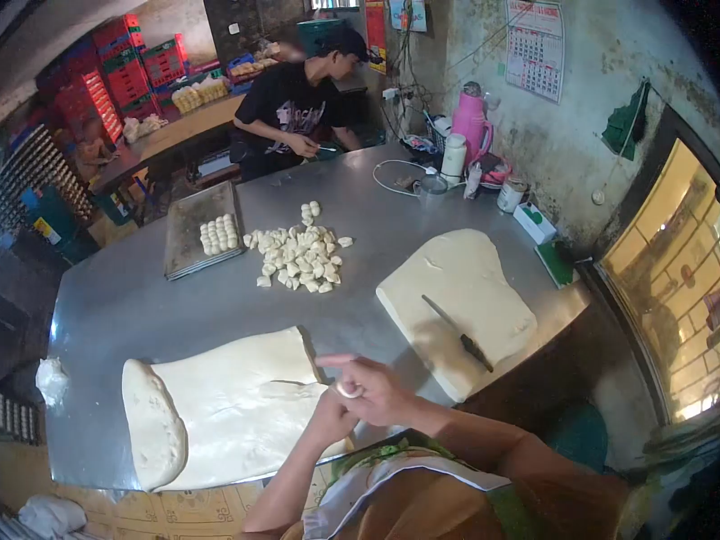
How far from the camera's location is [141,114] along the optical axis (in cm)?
183.6

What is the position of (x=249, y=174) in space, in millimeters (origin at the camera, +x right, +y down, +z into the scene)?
(-524, -465, 1205)

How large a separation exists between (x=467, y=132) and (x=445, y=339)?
0.853 m

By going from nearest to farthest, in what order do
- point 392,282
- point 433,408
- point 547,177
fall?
point 433,408 → point 392,282 → point 547,177

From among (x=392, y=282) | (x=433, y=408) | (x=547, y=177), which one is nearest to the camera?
(x=433, y=408)

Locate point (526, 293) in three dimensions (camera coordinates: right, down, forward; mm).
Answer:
(559, 75, 800)

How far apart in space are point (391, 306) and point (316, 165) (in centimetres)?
81.0

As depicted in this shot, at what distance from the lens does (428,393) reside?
667 mm

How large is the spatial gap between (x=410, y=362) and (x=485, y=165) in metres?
0.849

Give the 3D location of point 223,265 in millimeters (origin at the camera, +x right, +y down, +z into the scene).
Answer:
(-470, -15, 877)

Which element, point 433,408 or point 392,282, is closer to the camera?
point 433,408

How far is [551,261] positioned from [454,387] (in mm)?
668

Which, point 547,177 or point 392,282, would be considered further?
point 547,177

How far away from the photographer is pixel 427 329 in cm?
74.1

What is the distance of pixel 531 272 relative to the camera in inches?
33.75

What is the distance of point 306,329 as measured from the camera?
787mm

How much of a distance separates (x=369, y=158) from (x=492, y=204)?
62.2 cm

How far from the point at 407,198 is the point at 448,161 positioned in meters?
0.271

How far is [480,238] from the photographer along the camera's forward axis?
946 millimetres

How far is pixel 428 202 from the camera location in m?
0.995

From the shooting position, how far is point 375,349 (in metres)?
0.733

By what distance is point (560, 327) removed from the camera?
29.19 inches

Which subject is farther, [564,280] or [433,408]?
[564,280]
